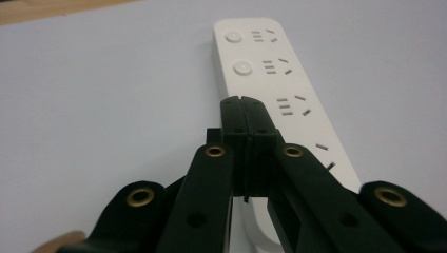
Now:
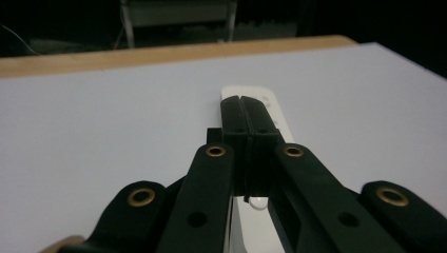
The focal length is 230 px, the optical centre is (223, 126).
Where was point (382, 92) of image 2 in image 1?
[411, 14]
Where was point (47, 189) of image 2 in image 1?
[18, 168]
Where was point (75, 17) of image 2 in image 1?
out of view
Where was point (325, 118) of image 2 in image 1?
[343, 53]
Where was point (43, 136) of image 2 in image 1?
[5, 105]
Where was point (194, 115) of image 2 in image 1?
[185, 63]
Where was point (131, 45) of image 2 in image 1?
out of view
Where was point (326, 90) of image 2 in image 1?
[342, 18]
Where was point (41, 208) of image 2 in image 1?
[13, 191]
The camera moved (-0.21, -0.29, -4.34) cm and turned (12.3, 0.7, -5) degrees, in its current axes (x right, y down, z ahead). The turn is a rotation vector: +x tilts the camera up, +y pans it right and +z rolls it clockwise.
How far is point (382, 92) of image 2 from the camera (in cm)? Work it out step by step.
Same point in image 1: (411, 14)
Lens distortion: small
Without the rotation = (411, 14) rotated by (-12.3, -0.7, 5) degrees = (400, 86)
Parallax in x = 400 - 382 = 18 px
Pixels from centre = 400 - 223 = 177 px
Depth = (focal length × move right - pixels from centre × move ahead) / parallax = (230 × (-0.21) - 177 × (-4.34)) / 18 = (-48.3 - (-768.18)) / 18 = 719.88 / 18 = 40.0 cm
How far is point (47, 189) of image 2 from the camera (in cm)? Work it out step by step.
Same point in image 1: (18, 168)
Lens distortion: small
Without the rotation = (18, 168) rotated by (-12.3, -0.7, 5) degrees = (-4, 203)
Parallax in x = -4 - 47 = -51 px
Pixels from centre = -4 - 223 = -227 px
Depth = (focal length × move right - pixels from centre × move ahead) / parallax = (230 × (-0.21) - (-227) × (-4.34)) / (-51) = (-48.3 - 985.18) / (-51) = -1033.48 / (-51) = 20.3 cm
